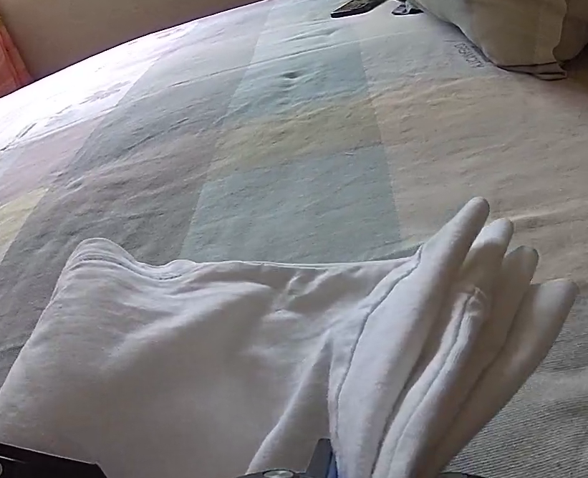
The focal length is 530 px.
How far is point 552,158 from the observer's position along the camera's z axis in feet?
1.299

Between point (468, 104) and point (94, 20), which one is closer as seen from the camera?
point (468, 104)

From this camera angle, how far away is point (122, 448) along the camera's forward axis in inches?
6.75

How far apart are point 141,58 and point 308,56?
58.1 centimetres

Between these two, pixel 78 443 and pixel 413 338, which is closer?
pixel 413 338

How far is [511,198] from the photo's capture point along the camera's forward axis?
1.194 ft

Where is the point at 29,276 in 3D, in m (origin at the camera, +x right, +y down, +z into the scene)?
(-0.260, 0.027, 0.476)

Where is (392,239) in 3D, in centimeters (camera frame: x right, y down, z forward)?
(6.7, 0.0, 36.1)

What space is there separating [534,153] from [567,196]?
2.78 inches

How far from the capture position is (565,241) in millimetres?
310

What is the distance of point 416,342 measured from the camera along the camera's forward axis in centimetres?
10.8

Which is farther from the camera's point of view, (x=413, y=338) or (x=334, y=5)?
(x=334, y=5)

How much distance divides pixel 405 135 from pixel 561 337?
10.93 inches

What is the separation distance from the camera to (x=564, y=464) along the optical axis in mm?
195

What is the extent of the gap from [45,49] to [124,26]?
18.14 inches

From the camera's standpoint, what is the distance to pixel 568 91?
492mm

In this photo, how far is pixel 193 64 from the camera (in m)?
0.948
